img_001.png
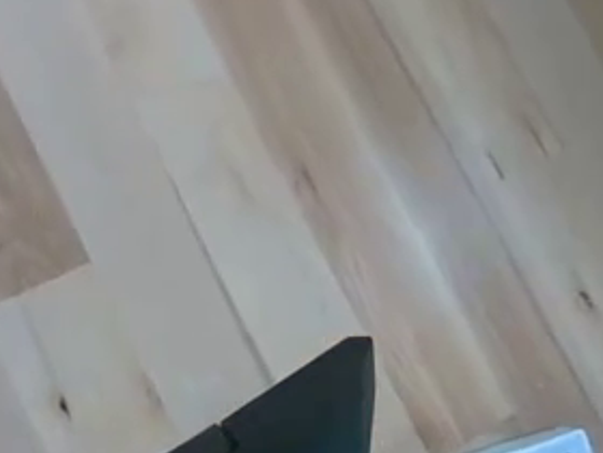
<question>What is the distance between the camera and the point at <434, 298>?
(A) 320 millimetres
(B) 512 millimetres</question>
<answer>(A) 320 millimetres</answer>
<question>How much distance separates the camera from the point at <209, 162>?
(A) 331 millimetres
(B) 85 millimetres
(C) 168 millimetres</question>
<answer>(A) 331 millimetres</answer>
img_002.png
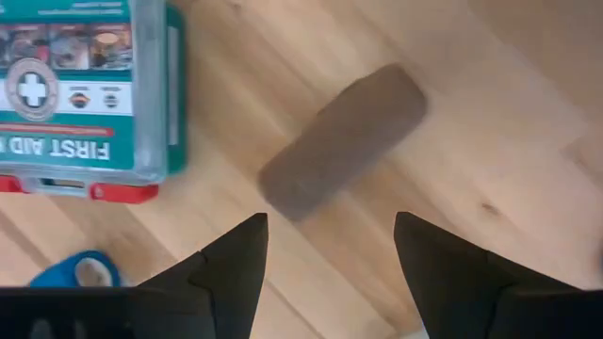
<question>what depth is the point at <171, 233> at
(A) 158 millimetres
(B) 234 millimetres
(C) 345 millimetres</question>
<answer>(B) 234 millimetres</answer>
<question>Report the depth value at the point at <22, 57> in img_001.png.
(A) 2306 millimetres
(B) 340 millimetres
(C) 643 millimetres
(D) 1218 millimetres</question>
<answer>(B) 340 millimetres</answer>
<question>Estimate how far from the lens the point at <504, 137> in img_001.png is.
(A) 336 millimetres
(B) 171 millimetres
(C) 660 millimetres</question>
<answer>(A) 336 millimetres</answer>
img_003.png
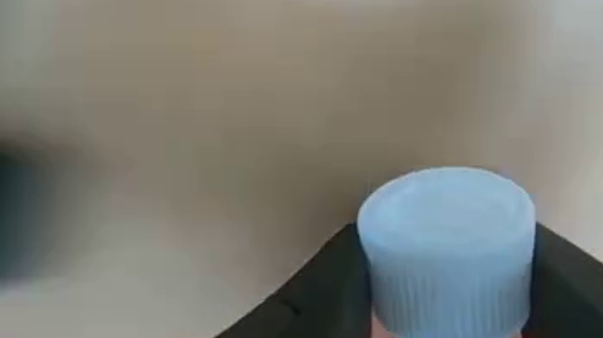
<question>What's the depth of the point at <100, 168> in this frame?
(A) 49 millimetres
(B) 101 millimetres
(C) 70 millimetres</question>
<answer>(B) 101 millimetres</answer>
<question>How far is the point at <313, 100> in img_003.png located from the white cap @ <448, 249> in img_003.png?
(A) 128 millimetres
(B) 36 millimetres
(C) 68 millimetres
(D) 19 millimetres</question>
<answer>(B) 36 millimetres</answer>
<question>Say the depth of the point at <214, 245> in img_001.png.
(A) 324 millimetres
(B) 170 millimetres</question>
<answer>(A) 324 millimetres</answer>
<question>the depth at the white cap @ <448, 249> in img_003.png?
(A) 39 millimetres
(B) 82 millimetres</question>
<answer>(B) 82 millimetres</answer>
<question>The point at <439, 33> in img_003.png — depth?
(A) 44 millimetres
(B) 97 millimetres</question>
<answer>(B) 97 millimetres</answer>
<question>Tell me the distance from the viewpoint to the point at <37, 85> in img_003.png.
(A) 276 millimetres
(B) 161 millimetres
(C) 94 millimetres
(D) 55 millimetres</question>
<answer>(C) 94 millimetres</answer>
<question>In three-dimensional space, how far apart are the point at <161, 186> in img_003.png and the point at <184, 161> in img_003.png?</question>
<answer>6 millimetres</answer>
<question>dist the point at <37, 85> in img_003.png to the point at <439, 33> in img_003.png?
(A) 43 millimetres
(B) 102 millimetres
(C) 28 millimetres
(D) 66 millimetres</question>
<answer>(D) 66 millimetres</answer>
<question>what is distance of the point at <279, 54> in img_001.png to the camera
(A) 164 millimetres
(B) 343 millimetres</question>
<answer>(B) 343 millimetres</answer>
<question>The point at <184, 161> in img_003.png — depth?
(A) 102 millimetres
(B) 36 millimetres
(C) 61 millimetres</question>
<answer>(A) 102 millimetres</answer>
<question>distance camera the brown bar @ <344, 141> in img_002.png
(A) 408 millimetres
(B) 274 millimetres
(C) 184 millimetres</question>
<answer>(C) 184 millimetres</answer>
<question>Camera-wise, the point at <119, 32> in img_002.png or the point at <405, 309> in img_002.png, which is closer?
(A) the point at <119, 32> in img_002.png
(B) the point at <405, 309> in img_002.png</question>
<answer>(A) the point at <119, 32> in img_002.png</answer>
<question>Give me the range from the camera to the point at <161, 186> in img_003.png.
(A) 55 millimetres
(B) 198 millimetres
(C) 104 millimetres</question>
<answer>(C) 104 millimetres</answer>
